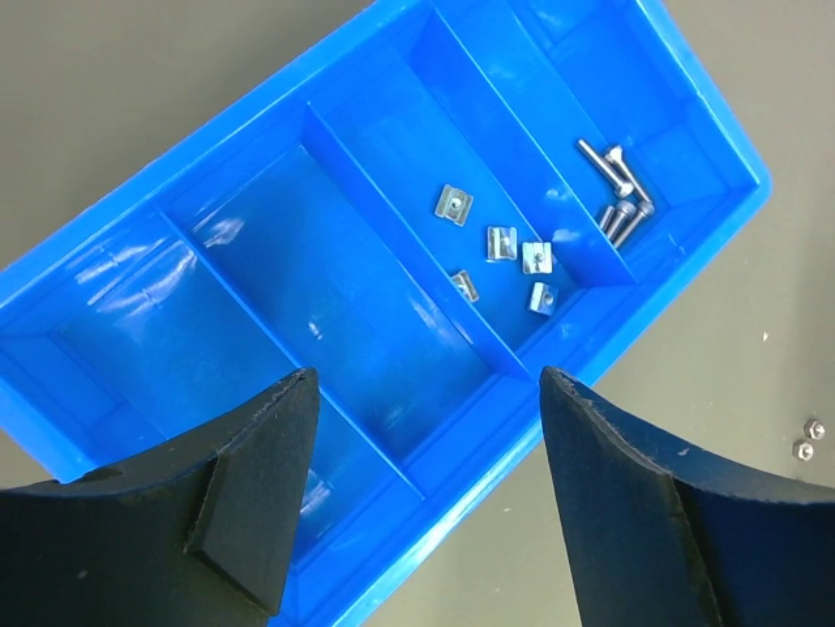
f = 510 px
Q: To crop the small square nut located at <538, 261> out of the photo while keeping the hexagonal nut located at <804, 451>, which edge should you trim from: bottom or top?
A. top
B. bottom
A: A
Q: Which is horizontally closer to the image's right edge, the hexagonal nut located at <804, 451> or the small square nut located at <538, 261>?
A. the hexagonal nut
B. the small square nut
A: A
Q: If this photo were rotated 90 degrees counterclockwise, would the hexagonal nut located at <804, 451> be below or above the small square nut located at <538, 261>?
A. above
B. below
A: A
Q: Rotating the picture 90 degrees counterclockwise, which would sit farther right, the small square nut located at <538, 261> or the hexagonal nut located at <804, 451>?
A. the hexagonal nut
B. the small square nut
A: A
